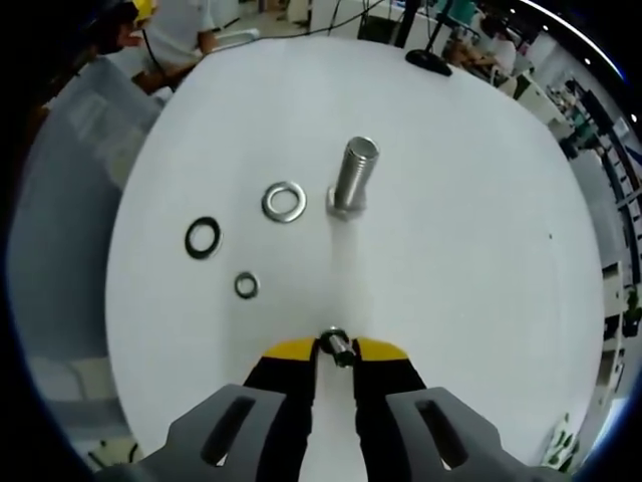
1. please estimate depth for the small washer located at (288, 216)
approx. 0.161 meters
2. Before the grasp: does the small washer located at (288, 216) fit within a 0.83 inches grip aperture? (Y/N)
N
